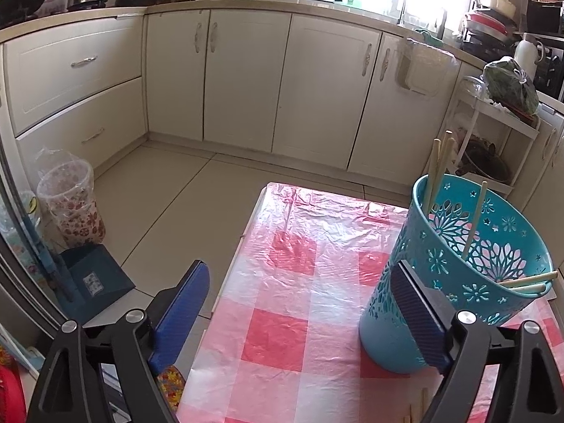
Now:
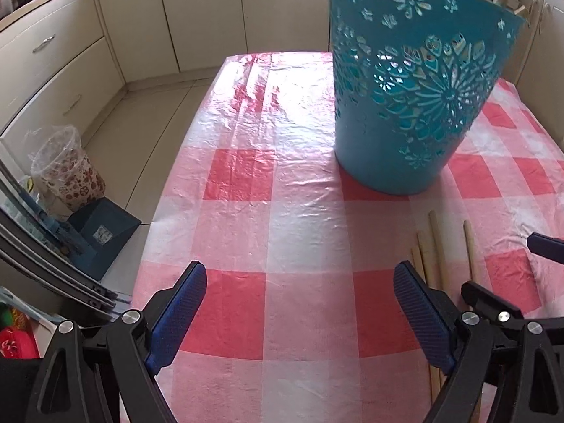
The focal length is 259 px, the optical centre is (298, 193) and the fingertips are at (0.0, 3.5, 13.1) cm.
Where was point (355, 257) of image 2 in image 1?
out of view
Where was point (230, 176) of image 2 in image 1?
[266, 341]
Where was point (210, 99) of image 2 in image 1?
[249, 242]
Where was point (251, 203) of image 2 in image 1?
[284, 371]
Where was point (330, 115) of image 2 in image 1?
[358, 287]
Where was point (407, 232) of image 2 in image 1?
[404, 404]
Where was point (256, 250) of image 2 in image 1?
[285, 412]
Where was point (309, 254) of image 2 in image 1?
[327, 419]
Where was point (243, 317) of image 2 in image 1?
out of view
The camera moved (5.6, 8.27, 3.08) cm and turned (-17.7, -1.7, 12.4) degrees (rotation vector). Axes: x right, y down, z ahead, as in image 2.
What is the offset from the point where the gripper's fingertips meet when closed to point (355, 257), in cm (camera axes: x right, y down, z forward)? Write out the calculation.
In image 1: out of view, so can't triangulate
Estimated depth ≈ 16.7 cm
Right of the camera ≈ 3.8 cm
Down from the camera ≈ 4.3 cm
From the fingertips = (right, down, depth) - fingertips = (3.8, 4.3, 16.7) - (0.0, 3.5, 13.1) = (3.8, 0.8, 3.6) cm
Between the fingers? no
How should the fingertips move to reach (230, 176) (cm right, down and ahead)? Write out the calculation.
In image 1: (266, 341)
Lens distortion: too large to triangulate
Estimated depth ≈ 20.9 cm
Right of the camera ≈ -5.6 cm
Down from the camera ≈ -1.5 cm
From the fingertips = (right, down, depth) - fingertips = (-5.6, -1.5, 20.9) - (0.0, 3.5, 13.1) = (-5.6, -5.0, 7.8) cm
Between the fingers? no
